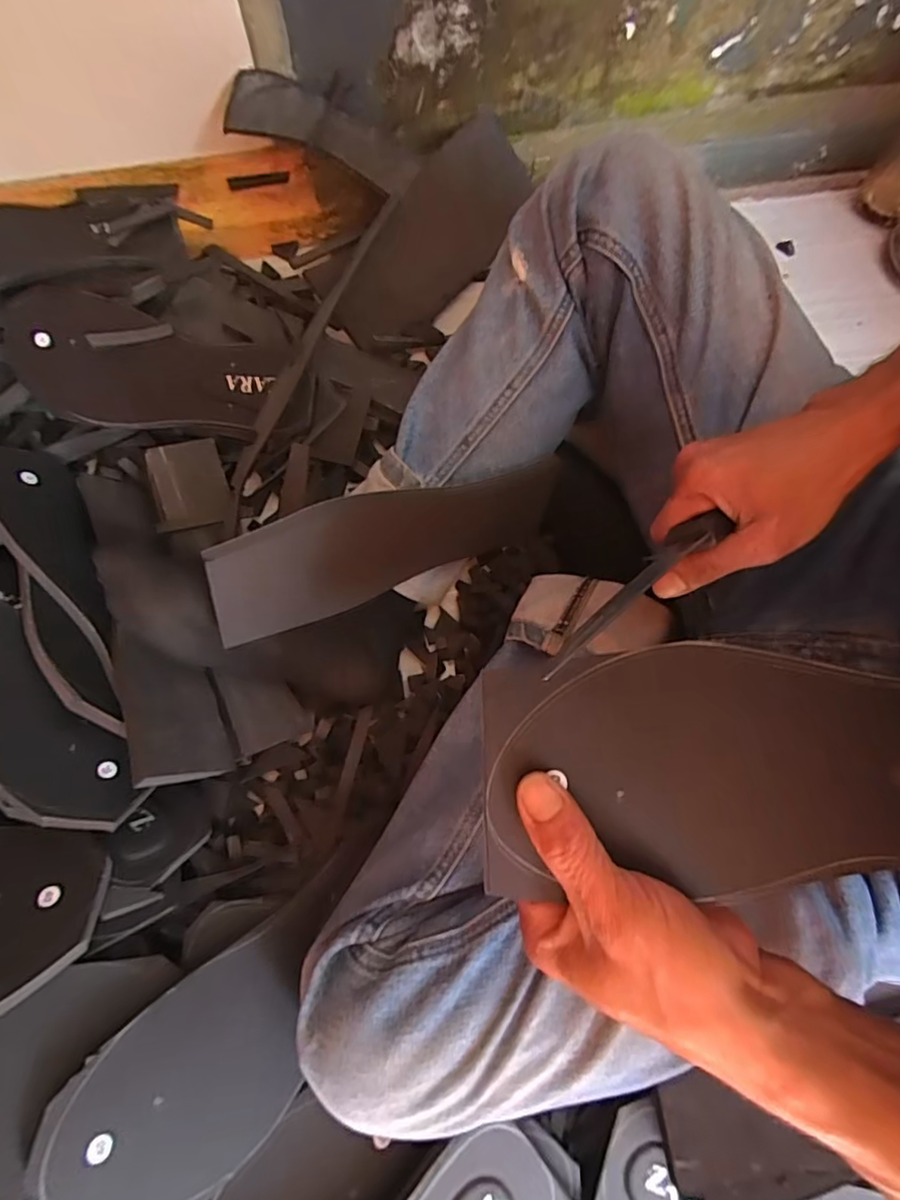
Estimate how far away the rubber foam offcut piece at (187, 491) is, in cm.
47.0
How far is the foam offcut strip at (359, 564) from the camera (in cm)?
39.4
